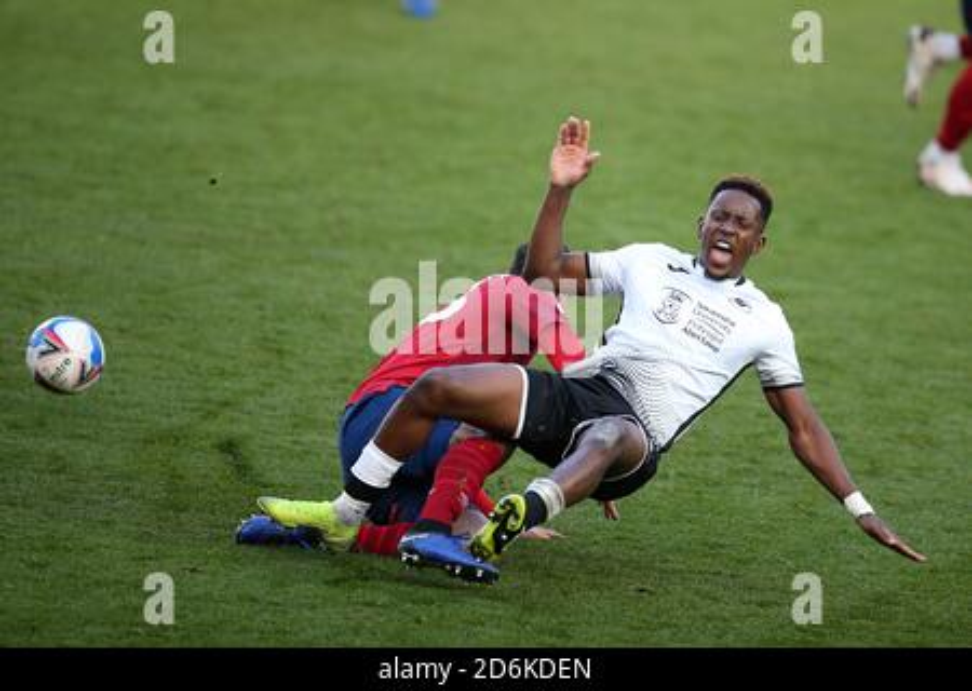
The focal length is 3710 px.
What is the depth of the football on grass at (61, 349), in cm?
1385.2
